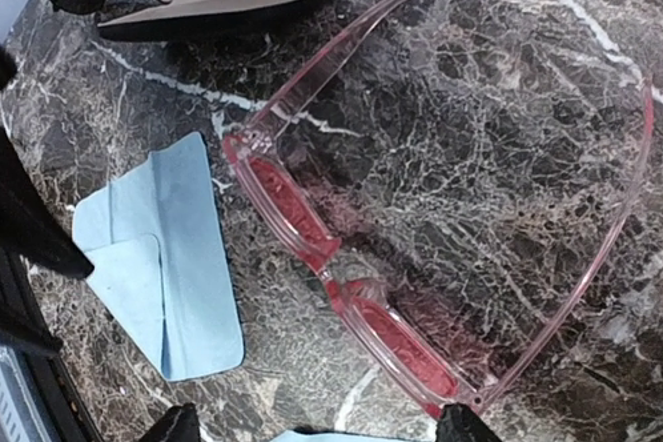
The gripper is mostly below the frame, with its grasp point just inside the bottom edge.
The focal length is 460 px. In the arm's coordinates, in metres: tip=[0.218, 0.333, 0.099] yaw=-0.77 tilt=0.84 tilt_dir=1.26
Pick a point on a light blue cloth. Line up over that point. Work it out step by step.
Light blue cloth: pixel (149, 236)
Where the gripper would land: (417, 384)
Gap right in the image ≈ -0.154 m
Gap up in the image ≈ 0.075 m
Image right, in the arm's axes = (cos(yaw), sin(yaw)) = (cos(-0.77), sin(-0.77)) = (0.718, -0.696)
Image up, in the arm's axes = (-sin(yaw), cos(yaw)) = (0.696, 0.718)
Move = gap right · image right + gap up · image up = -0.154 · (0.718, -0.696) + 0.075 · (0.696, 0.718) = (-0.058, 0.161) m
Goal = tip + move = (0.218, 0.333) + (-0.058, 0.161) = (0.160, 0.494) m
Length of the move = √((-0.058)² + 0.161²) = 0.171 m
Lined up before moving (within 0.02 m)? 0.171 ≥ 0.02, so no
